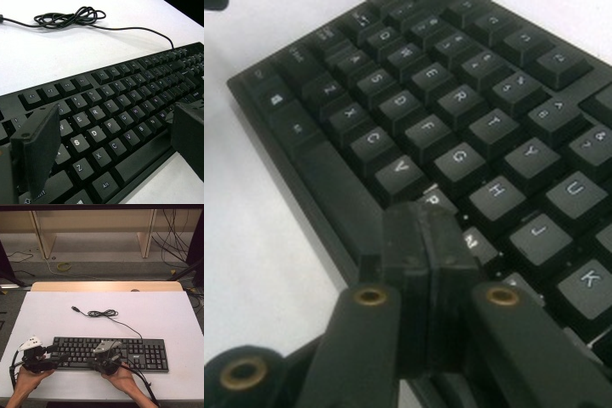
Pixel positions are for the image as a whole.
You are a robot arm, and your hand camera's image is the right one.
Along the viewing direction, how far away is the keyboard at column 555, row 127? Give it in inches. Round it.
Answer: 5
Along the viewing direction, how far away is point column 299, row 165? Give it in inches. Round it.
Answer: 6
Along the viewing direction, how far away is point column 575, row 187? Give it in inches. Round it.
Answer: 5
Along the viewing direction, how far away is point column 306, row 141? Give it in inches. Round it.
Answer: 6
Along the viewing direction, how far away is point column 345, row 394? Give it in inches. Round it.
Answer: 2
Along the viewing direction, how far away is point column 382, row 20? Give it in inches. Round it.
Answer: 8
